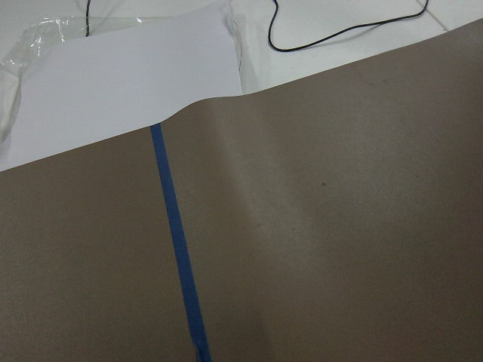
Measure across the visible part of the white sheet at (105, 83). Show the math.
Physical size ≈ 32.6 cm
Opposite edges: (20, 110), (234, 44)
Apparent size = √((234 − 20)² + (110 − 44)²) = 224 px
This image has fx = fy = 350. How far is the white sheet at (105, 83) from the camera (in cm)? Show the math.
Distance = focal length × physical size / apparent size = 350 × 32.6 / 224 = 50.9 cm
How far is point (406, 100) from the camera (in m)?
0.309
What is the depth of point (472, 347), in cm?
20.9
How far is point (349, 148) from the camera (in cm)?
29.1
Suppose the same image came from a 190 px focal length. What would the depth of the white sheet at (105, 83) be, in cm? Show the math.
Distance = focal length × physical size / apparent size = 190 × 32.6 / 224 = 27.7 cm
